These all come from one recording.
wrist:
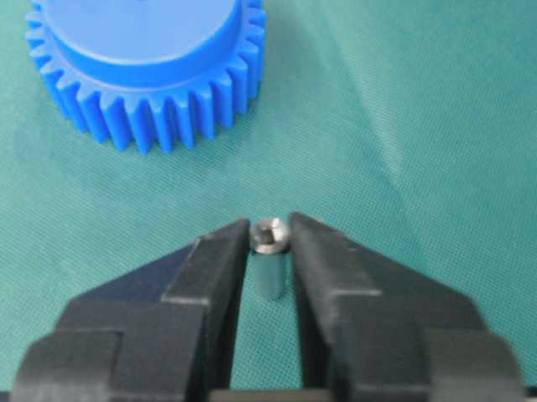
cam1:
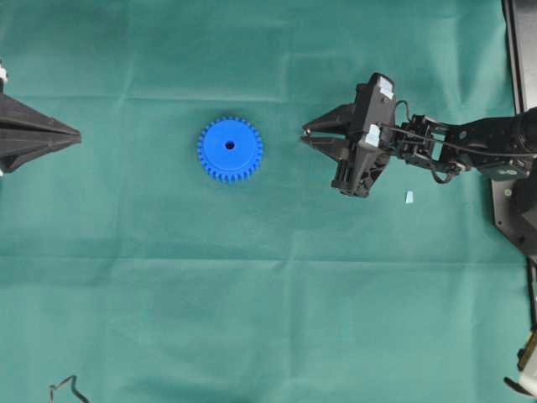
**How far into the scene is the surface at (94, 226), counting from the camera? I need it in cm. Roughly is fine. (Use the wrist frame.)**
20 cm

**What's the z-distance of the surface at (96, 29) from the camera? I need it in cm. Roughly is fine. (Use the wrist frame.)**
19 cm

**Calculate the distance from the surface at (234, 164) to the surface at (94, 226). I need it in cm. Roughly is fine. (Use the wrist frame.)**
6 cm

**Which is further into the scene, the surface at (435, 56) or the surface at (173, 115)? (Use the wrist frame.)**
the surface at (435, 56)

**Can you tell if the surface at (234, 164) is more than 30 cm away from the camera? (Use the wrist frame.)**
no

